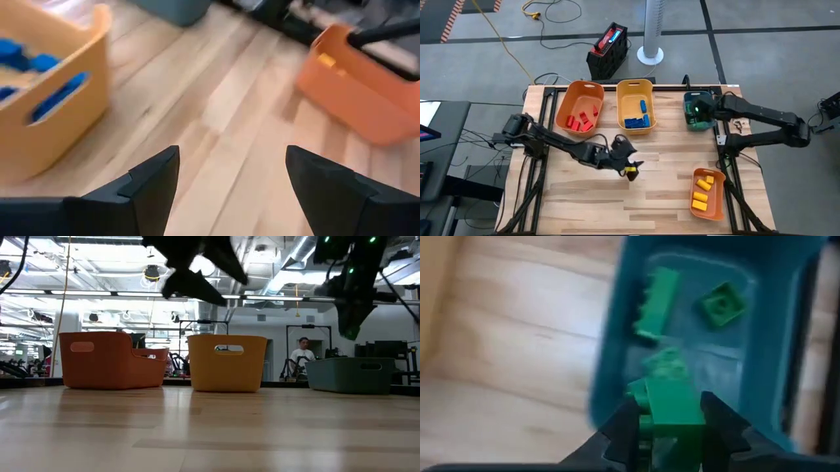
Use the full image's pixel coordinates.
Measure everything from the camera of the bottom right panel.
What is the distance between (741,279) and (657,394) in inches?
8.66

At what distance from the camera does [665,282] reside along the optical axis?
0.24 metres

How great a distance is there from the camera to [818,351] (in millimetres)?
261

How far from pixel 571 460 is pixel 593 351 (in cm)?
20.8

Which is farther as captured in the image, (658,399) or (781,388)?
(781,388)

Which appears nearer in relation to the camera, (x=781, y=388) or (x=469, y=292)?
(x=781, y=388)

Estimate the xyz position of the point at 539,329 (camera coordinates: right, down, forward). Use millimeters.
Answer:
(-90, -25, 269)

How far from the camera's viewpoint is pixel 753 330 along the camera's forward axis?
25.9 centimetres

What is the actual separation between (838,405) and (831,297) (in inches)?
4.31

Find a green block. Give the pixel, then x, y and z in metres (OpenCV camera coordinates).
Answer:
(672,424), at (0.013, 0.022, 0.080)

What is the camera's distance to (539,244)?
11.11 inches

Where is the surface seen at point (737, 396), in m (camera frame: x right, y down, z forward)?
(0.103, 0.041, 0.254)

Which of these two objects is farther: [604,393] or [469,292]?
[469,292]

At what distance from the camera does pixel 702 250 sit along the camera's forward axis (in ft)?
0.88

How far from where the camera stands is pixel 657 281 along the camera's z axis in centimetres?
23.7

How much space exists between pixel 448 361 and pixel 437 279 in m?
0.08

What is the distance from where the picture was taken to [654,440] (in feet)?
0.27

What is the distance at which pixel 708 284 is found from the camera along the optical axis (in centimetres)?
27.0
